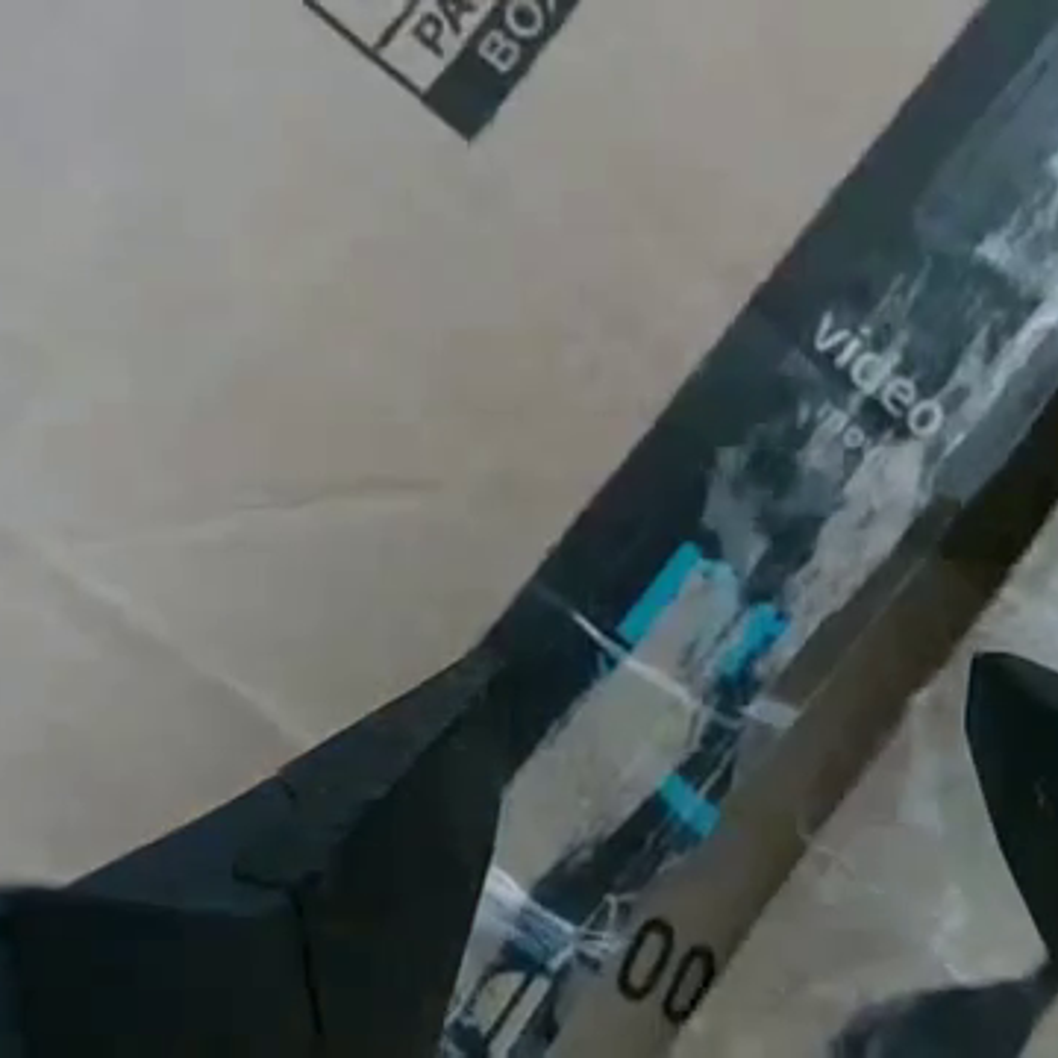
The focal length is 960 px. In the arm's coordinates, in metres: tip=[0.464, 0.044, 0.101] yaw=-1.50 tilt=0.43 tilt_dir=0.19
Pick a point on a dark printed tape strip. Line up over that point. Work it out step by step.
Dark printed tape strip: pixel (809, 360)
Spot straight below the gripper: (749, 703)
Offset right in the picture ~ 0.008 m
Offset up in the picture ~ 0.040 m
Picture right, in the arm's axes = (cos(yaw), sin(yaw)) = (cos(-1.50), sin(-1.50)) = (0.071, -0.997)
Picture up, in the arm's axes = (-sin(yaw), cos(yaw)) = (0.997, 0.071)
Move = offset right * picture right + offset up * picture up = 0.008 * (0.071, -0.997) + 0.040 * (0.997, 0.071) = (0.040, -0.005) m
New position = tip + move = (0.464, 0.044) + (0.040, -0.005) = (0.504, 0.039) m
Length of the move = sqrt(0.040**2 + (-0.005)**2) = 0.040 m
Lined up before moving (within 0.02 m)? 0.040 >= 0.02, so no
